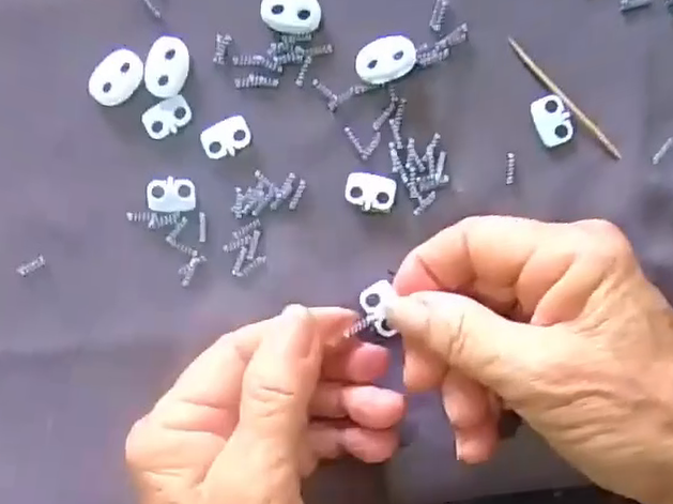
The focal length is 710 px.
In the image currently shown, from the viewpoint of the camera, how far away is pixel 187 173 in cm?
27.2

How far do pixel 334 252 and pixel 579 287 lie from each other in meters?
0.096

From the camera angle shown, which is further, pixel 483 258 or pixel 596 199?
pixel 596 199

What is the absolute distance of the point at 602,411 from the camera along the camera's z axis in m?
0.197

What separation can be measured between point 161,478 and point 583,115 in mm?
197

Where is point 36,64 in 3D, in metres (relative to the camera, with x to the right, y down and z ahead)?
(-0.116, -0.072, 0.273)

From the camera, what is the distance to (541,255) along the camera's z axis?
217 mm

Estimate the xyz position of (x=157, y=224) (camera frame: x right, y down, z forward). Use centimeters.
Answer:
(-6.9, -1.1, 27.3)

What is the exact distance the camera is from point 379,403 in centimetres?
24.6

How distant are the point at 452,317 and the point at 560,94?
0.104 meters

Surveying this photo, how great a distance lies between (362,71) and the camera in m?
0.267

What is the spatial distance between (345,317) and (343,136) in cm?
7.1

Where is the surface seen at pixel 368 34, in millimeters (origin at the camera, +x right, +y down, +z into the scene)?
(12, -83, 269)

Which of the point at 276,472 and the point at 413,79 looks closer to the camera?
the point at 276,472

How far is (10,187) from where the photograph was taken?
27.5 cm

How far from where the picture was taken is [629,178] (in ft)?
0.867

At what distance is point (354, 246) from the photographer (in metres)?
0.271

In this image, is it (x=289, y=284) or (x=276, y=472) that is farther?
(x=289, y=284)

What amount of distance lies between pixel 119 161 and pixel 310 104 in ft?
0.253

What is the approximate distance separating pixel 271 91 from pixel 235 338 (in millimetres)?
96

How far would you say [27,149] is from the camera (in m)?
0.274
